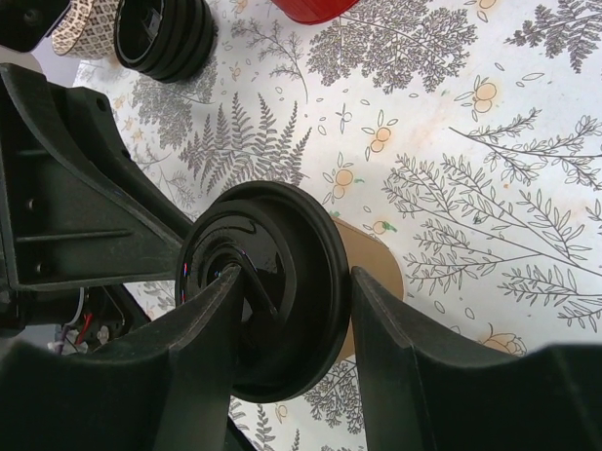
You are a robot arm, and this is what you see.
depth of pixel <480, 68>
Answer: It's 209 millimetres away.
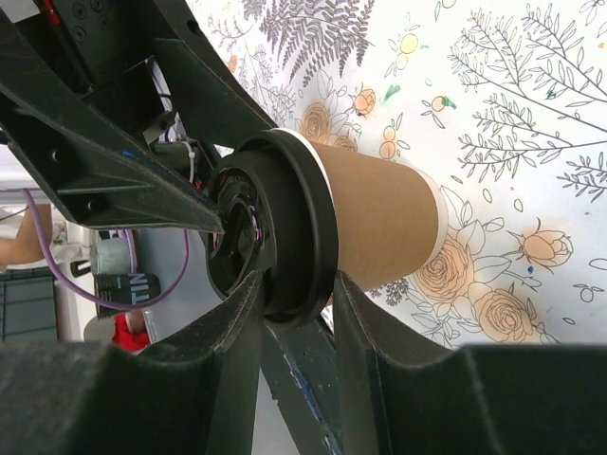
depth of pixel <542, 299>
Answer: It's 163 millimetres away.
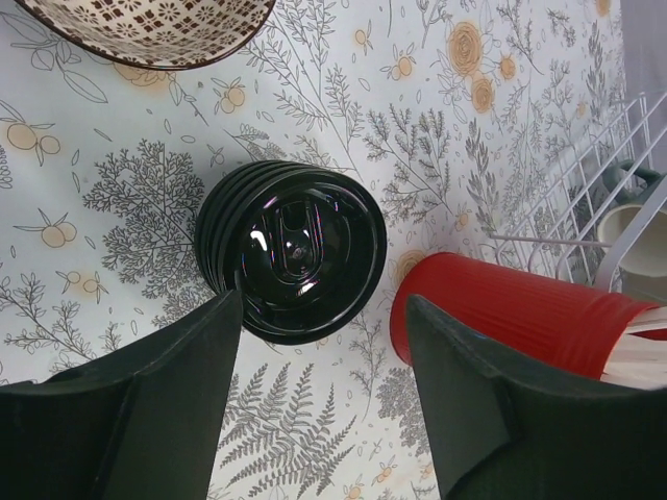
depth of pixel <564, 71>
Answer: It's 396 millimetres away.
